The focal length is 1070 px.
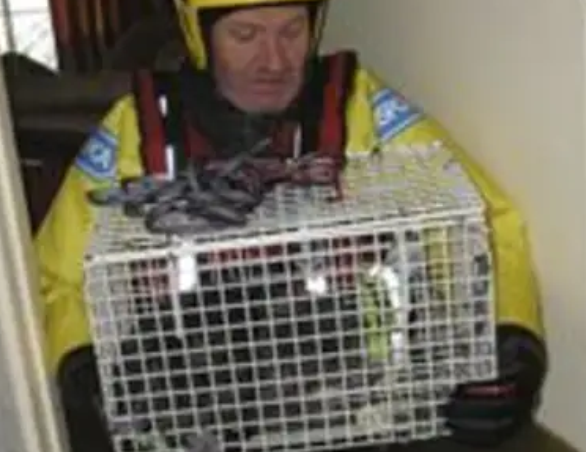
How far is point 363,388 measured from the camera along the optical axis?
5.26ft

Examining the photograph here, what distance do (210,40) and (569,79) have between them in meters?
0.62

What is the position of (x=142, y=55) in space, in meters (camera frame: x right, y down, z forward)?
(-0.41, -0.46, 2.88)

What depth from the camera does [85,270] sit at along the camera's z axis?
1517 millimetres

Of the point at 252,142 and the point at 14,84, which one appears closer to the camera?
the point at 252,142

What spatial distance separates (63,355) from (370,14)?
991 mm

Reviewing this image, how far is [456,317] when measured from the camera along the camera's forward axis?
5.28 feet

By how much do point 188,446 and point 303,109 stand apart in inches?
25.0

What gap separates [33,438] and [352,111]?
78cm

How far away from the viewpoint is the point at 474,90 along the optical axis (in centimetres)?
185

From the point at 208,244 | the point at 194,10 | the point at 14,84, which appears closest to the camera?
the point at 208,244

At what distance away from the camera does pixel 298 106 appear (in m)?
1.89

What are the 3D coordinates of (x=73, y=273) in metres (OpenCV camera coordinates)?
(-0.36, 0.08, 1.74)

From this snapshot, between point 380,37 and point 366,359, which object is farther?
point 380,37

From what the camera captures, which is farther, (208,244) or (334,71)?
(334,71)

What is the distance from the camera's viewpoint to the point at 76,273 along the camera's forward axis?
68.4 inches

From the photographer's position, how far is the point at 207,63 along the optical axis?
188 cm

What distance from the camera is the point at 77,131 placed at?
8.38 feet

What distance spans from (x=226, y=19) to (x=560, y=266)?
2.23 feet

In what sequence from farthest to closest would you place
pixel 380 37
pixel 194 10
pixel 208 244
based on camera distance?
pixel 380 37
pixel 194 10
pixel 208 244

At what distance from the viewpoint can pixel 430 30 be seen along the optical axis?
6.44 ft

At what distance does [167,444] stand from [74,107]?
4.14 ft

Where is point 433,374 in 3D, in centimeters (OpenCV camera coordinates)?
(21, 22, 162)
